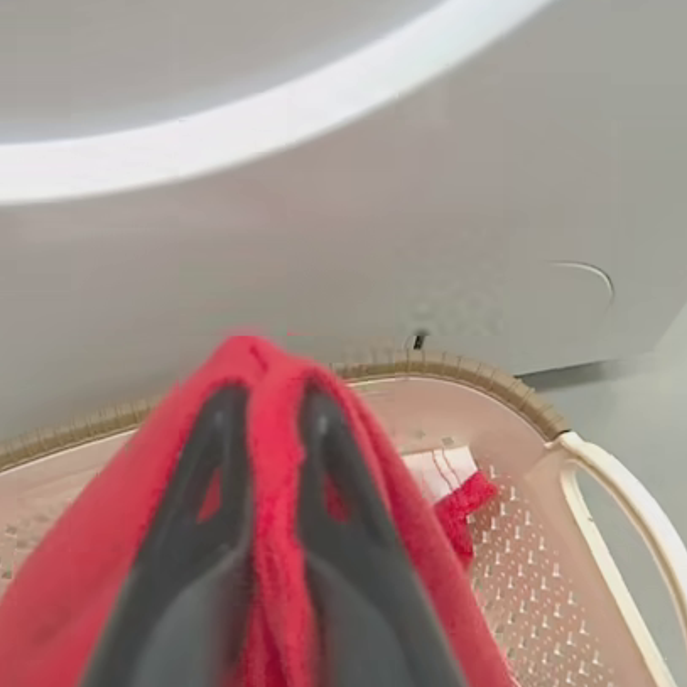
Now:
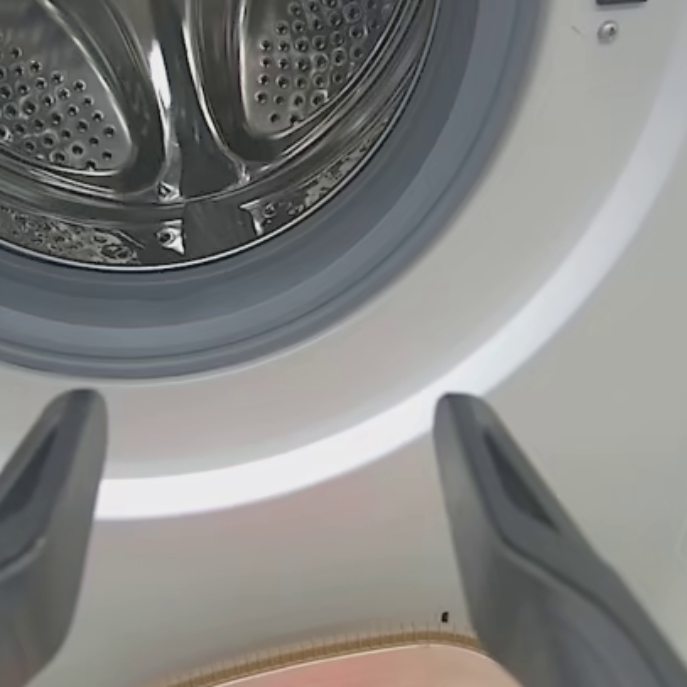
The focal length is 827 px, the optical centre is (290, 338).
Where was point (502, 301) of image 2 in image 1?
out of view
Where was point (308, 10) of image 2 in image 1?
out of view
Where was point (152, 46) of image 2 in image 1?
out of view
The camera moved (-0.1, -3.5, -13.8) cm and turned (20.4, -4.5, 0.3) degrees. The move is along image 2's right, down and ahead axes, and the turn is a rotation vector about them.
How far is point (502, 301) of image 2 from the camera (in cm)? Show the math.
Same point in image 1: out of view, so can't triangulate
Estimated depth ≈ 39.8 cm
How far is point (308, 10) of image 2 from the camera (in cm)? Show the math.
Same point in image 1: out of view, so can't triangulate
Estimated depth ≈ 62.2 cm
